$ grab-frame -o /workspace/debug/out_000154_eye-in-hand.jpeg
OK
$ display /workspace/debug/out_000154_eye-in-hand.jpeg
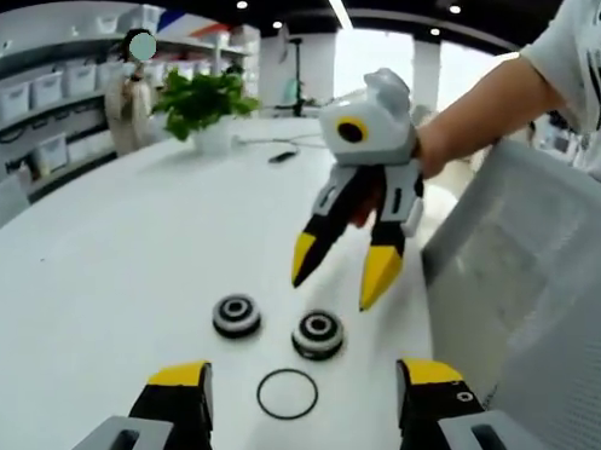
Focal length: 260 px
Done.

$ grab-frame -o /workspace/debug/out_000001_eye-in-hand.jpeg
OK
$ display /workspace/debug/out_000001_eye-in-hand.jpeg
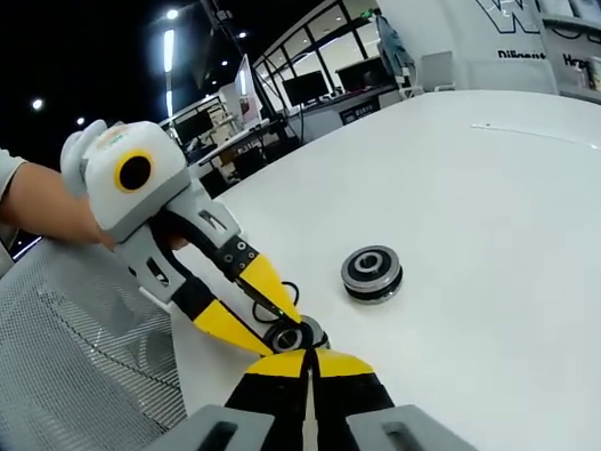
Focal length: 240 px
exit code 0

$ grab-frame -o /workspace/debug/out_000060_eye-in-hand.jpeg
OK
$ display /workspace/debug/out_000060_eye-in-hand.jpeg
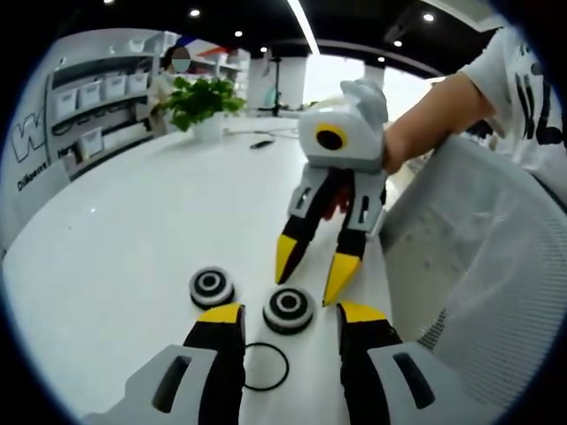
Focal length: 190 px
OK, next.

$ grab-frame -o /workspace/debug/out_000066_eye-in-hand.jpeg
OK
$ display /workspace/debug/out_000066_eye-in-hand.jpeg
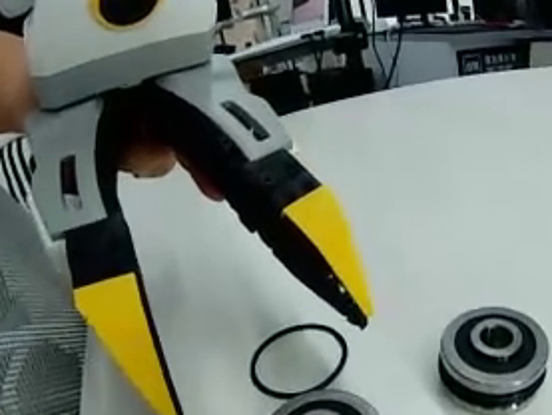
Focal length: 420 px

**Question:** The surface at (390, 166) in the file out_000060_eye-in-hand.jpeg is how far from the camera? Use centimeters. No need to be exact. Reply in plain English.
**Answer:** I'd say 20cm.

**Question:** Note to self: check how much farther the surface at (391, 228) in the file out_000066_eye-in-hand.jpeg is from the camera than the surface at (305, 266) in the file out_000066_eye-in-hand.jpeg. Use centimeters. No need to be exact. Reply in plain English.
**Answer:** 11cm.

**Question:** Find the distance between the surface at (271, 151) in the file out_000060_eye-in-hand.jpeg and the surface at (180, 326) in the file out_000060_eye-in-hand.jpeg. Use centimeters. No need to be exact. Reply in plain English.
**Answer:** Roughly 54cm in a straight line.

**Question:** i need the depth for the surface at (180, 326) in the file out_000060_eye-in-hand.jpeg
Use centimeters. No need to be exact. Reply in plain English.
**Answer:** About 13cm from the camera.

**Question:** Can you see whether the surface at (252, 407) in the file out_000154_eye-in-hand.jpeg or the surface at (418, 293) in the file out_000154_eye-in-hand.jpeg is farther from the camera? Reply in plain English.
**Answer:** I think the surface at (418, 293) in the file out_000154_eye-in-hand.jpeg.

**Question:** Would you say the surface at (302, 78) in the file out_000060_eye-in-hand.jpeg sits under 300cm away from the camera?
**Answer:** no

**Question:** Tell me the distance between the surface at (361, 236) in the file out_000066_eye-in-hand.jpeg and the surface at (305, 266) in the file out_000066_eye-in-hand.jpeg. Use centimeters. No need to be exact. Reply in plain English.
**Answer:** Close to 12cm.

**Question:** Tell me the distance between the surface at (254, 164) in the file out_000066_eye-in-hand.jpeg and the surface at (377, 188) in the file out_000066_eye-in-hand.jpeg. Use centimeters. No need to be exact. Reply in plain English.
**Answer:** It comes to 19cm.

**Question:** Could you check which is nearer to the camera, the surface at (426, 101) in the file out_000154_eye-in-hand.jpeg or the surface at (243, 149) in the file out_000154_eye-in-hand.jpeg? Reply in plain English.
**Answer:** The surface at (243, 149) in the file out_000154_eye-in-hand.jpeg.

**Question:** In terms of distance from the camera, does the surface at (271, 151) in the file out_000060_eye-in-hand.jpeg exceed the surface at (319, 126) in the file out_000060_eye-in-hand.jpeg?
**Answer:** yes

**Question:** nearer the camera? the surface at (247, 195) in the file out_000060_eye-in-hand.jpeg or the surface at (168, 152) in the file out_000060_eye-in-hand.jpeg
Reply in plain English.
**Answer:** Should be the surface at (247, 195) in the file out_000060_eye-in-hand.jpeg.

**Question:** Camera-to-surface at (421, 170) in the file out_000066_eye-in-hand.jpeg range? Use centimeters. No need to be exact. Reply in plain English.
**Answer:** Its depth is about 33cm.

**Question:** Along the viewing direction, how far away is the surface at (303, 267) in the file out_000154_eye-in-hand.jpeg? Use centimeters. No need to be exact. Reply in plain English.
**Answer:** It's roughly 21cm from the lens.

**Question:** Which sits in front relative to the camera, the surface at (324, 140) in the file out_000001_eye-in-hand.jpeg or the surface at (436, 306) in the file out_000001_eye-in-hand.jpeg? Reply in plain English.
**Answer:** The surface at (436, 306) in the file out_000001_eye-in-hand.jpeg, by the look of it.

